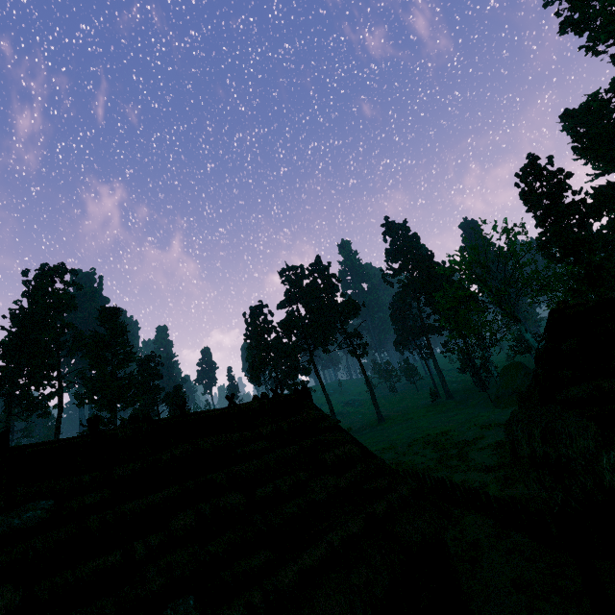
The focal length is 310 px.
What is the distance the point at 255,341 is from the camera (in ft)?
198

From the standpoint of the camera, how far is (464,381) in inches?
2884

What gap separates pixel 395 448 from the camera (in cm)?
3334

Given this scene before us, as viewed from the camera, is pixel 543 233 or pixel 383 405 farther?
pixel 383 405

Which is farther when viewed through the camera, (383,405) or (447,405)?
(383,405)

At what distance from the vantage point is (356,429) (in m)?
60.6

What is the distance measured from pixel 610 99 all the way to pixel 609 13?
10833 millimetres

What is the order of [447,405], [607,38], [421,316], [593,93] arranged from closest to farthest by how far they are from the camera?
[607,38], [593,93], [447,405], [421,316]

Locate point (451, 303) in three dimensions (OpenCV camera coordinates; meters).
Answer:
(22.25, -0.67, 47.62)

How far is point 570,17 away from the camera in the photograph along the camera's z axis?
44.9 meters

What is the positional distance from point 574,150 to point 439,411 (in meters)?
53.6

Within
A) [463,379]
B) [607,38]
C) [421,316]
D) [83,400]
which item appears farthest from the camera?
[463,379]

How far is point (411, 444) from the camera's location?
108 feet

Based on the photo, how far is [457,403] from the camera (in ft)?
191

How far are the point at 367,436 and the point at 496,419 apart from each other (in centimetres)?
2011

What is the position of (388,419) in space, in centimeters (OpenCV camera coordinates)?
(1560, 2150, 5906)

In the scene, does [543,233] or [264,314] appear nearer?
[543,233]

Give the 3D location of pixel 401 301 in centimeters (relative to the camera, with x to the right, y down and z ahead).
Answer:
(2034, -136, 6675)

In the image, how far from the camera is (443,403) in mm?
60656

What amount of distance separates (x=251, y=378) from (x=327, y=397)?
48.3 feet

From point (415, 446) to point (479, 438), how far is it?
262 inches

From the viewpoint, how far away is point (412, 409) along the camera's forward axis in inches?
2422

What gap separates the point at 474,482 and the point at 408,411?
47.0 meters
